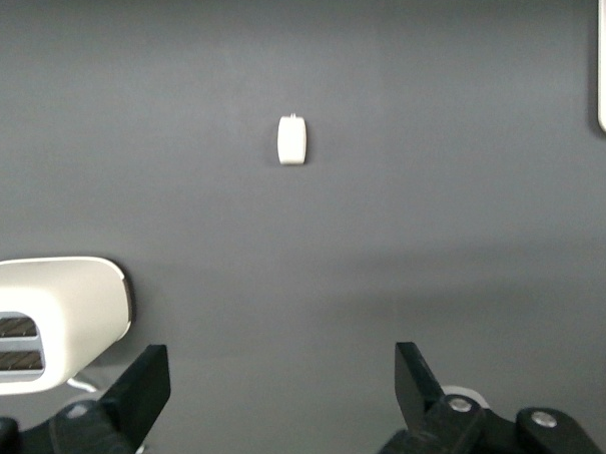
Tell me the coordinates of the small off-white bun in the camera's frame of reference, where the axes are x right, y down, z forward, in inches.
(-0.7, -4.3, 20.8)
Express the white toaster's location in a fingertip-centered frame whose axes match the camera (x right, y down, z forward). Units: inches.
(-10.9, 1.8, 10.7)
